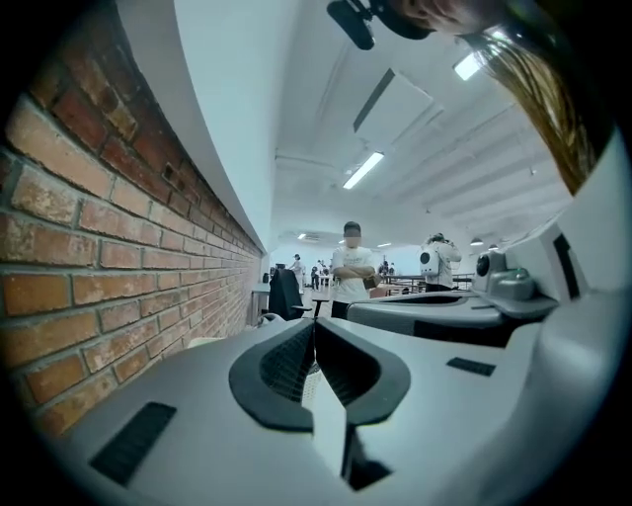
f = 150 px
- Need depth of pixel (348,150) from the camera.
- Roughly 221.2cm.
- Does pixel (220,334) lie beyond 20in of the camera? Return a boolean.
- True
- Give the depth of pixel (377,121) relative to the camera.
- Roughly 130.1cm.
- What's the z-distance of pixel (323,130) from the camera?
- Roughly 187.1cm.
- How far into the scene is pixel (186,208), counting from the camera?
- Roughly 39.1cm.
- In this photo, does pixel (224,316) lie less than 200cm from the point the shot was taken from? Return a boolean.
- True
